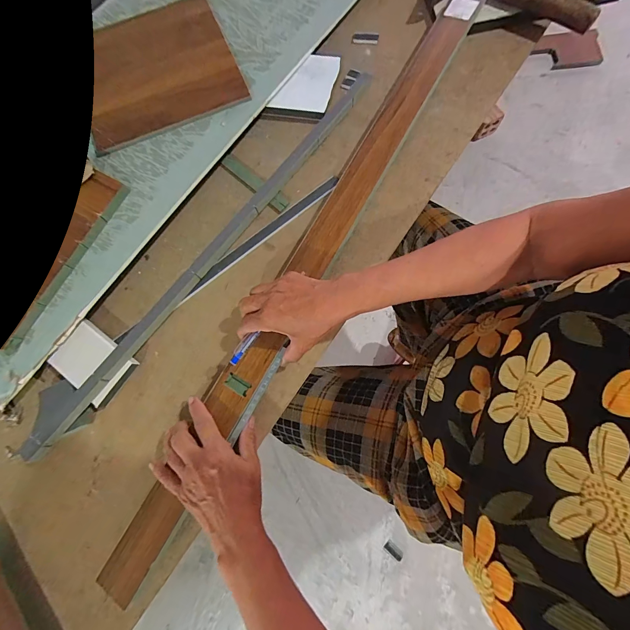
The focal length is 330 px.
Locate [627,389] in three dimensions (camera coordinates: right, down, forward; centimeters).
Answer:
(17.0, 4.1, 18.3)

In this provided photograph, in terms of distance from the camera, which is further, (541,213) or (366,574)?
(366,574)

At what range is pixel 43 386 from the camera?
0.449m

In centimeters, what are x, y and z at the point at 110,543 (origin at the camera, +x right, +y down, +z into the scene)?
(-24.5, 27.3, 40.0)

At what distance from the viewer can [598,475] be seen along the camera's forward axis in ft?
0.605

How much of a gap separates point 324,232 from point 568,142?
107.2cm

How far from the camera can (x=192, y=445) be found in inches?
14.55

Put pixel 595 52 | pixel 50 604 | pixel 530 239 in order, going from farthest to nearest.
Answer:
pixel 595 52 → pixel 50 604 → pixel 530 239

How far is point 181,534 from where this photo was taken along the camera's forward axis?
1.317 ft

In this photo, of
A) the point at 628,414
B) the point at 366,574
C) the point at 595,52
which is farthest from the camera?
the point at 595,52

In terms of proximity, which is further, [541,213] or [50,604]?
[50,604]

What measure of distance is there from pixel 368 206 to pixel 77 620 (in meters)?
0.622

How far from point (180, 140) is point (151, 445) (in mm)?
427

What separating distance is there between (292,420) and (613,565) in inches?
13.70

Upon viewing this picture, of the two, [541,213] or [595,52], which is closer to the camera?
[541,213]

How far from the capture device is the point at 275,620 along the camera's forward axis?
0.283 metres

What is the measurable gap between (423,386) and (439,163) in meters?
0.327

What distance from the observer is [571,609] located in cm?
17.5

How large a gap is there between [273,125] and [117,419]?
48.7 centimetres

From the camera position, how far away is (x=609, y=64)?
3.412ft

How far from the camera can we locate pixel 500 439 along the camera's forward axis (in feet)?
0.813

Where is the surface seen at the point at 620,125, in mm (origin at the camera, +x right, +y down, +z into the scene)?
(971, -604, 1033)

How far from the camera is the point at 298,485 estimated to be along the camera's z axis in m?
0.917
